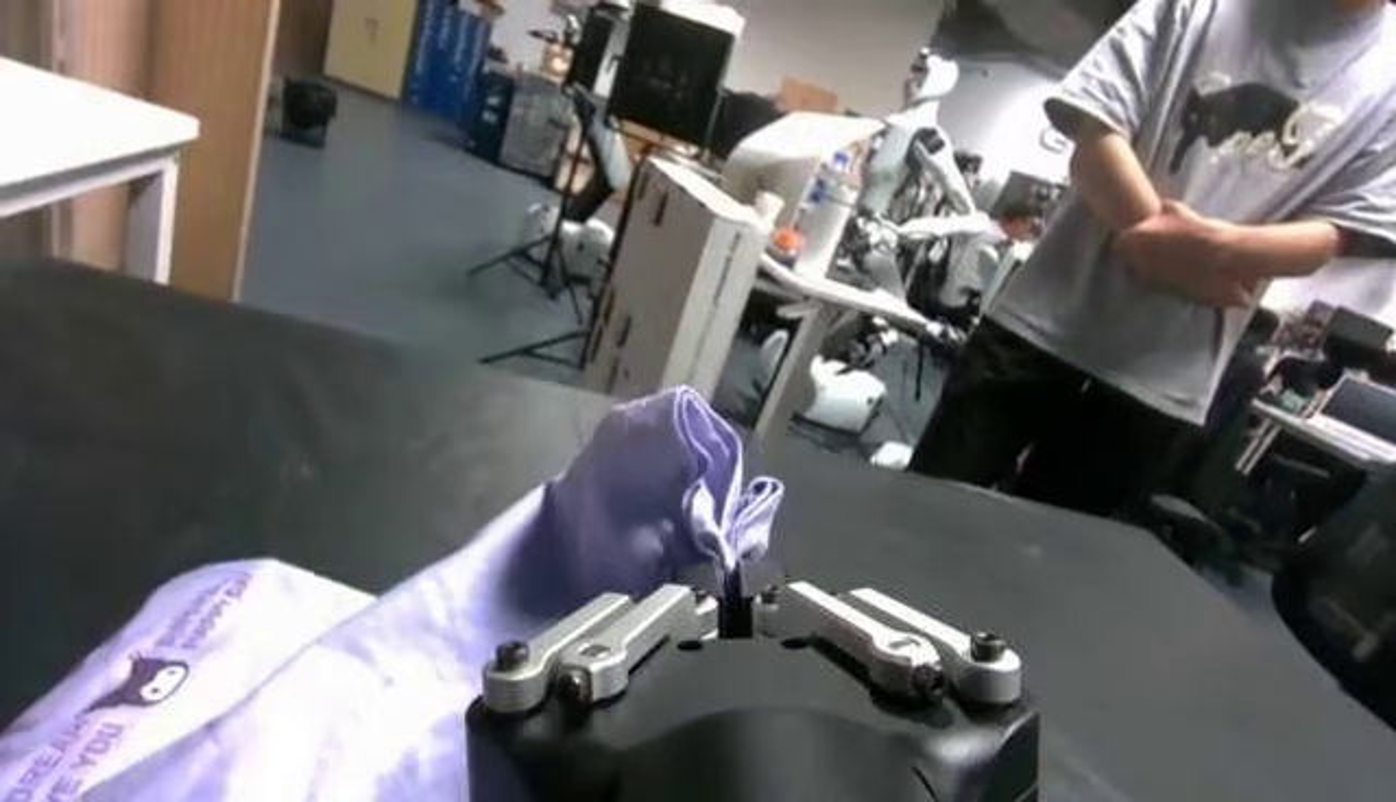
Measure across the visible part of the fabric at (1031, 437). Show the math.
Physical size ~ 36.6 cm
Opposite edges: (944, 391), (1142, 497)
Size in the image = sqrt((1142 - 944)**2 + (497 - 391)**2) = 225 px
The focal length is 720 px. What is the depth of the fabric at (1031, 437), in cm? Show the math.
Depth = focal length * physical size / size in the image = 720 * 36.6 / 225 = 117.1 cm
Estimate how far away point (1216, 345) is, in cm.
107.3
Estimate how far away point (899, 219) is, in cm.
282.1
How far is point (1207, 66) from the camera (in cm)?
101.5
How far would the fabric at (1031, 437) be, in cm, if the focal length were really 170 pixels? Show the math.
Depth = focal length * physical size / size in the image = 170 * 36.6 / 225 = 27.7 cm
